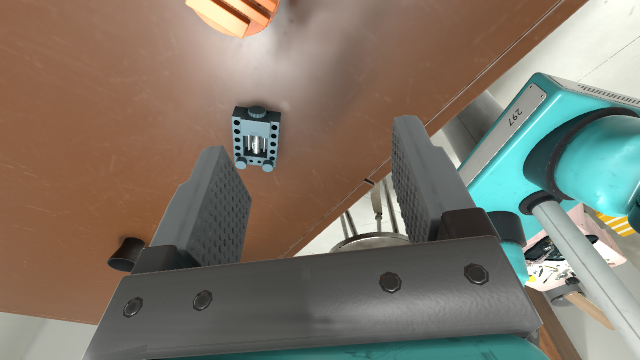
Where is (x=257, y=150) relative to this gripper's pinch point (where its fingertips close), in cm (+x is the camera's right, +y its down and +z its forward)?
(-5.9, -2.1, 14.4)

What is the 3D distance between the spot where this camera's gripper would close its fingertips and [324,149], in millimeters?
164

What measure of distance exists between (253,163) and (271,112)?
56mm

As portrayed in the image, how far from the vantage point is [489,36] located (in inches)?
8.57

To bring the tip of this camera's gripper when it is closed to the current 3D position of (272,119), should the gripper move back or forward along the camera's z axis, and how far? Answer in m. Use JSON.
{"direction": "forward", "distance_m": 0.118}

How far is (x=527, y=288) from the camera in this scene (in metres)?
2.526

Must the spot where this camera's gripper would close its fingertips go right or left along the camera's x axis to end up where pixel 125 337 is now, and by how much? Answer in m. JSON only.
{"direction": "left", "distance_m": 0.040}

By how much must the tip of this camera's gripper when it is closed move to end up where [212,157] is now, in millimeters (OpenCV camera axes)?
(-42, -2, -15)

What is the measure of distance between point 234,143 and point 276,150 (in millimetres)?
40

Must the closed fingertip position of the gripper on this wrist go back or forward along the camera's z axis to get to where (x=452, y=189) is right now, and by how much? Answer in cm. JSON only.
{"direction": "back", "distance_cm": 4.9}

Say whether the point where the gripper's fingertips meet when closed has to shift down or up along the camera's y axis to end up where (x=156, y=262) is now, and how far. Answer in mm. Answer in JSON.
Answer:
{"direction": "down", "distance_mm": 32}

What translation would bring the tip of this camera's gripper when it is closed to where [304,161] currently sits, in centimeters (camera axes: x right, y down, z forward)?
(-1.4, -1.2, 17.3)

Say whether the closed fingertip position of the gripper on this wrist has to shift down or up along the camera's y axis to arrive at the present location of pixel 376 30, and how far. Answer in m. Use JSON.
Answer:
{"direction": "up", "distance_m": 0.106}

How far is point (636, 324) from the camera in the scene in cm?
43.8

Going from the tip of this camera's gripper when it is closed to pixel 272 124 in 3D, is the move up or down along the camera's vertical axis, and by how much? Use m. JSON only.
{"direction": "up", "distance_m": 0.042}

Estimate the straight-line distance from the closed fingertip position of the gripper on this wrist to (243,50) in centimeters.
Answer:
14.2

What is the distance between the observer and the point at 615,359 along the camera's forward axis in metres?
2.131

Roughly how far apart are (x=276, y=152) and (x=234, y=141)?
0.132 feet

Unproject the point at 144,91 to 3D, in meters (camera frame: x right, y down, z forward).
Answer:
(-0.153, -0.077, 0.242)

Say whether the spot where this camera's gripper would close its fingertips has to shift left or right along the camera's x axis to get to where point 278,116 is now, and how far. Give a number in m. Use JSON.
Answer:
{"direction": "left", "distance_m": 0.035}
